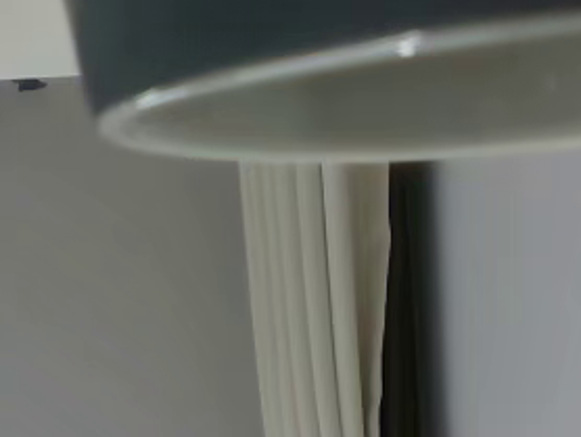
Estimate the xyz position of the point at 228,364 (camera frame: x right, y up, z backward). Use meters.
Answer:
(-0.071, -0.172, -1.494)

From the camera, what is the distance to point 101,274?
1498 millimetres

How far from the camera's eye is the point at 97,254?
1500 mm

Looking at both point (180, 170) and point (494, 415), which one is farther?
point (180, 170)

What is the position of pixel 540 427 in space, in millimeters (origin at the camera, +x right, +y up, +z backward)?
(186, -157, -976)

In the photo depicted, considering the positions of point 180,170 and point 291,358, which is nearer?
point 291,358

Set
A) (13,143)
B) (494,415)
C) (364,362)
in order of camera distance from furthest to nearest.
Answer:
(13,143) > (364,362) > (494,415)

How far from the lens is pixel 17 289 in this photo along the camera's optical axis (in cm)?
149.0

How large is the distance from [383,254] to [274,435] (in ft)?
0.749

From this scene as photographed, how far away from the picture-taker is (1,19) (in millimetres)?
506

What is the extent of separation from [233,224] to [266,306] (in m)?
0.205

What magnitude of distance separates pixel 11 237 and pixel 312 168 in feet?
1.406

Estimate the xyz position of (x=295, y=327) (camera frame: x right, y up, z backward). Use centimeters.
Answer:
(0.6, -10.9, -128.2)

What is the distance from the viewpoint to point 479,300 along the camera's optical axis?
3.572 ft

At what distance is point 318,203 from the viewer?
1.254 meters

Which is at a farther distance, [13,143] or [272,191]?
[13,143]

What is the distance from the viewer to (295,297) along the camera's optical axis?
4.206ft

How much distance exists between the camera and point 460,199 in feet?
3.678

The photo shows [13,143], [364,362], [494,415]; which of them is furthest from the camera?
[13,143]

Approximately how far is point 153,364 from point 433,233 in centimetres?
44.0

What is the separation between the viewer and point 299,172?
50.08 inches

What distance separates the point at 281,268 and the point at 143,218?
26.9 centimetres

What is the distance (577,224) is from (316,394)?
44.5cm
